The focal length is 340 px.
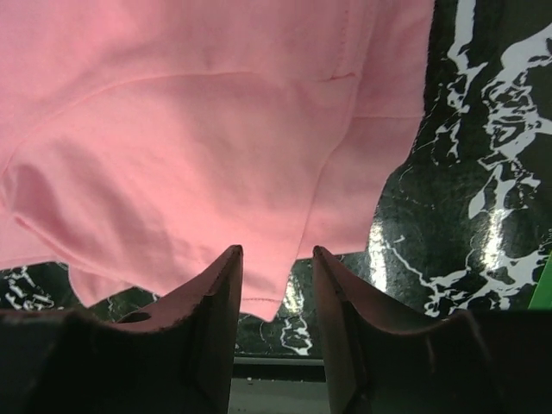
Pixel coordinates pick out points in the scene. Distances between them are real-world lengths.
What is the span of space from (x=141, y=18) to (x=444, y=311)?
0.731 feet

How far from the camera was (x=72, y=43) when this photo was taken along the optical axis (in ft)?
0.446

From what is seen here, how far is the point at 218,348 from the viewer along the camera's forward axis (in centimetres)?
9.4

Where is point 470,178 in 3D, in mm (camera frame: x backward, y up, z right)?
(-151, 14, 86)

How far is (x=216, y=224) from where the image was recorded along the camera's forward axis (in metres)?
0.185

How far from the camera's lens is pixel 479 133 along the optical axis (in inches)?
5.40

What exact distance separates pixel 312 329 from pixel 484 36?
20.2cm

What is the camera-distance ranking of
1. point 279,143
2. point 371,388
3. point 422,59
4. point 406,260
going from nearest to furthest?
1. point 371,388
2. point 422,59
3. point 279,143
4. point 406,260

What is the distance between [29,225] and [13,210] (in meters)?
0.012

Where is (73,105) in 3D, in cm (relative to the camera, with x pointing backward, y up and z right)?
(-15.4, 4.8, -9.5)

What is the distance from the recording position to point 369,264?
194 mm

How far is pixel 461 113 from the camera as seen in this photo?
0.437ft

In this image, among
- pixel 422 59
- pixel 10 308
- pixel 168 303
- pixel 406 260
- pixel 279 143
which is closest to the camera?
pixel 168 303

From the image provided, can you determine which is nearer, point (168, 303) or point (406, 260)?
point (168, 303)

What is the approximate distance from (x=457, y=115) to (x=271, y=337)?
202mm

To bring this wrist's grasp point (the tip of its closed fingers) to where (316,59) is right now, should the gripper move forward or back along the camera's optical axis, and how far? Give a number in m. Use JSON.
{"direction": "back", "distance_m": 0.027}

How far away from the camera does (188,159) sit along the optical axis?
16.2 cm

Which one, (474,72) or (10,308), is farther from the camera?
(10,308)

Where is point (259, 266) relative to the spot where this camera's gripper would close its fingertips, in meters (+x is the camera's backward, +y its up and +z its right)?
(-0.050, -0.013, -0.010)

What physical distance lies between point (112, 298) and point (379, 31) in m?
0.254

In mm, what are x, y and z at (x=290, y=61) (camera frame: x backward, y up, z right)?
(-124, 55, 4)

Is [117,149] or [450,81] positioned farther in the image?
[117,149]

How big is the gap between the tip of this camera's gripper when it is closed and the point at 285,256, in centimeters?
4.4

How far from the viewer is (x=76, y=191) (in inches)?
7.18

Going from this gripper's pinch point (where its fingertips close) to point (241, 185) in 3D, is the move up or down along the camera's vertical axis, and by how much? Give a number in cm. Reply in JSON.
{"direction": "up", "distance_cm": 3.2}

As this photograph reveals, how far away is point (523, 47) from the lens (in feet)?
0.381

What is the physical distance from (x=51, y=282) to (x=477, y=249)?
294 millimetres
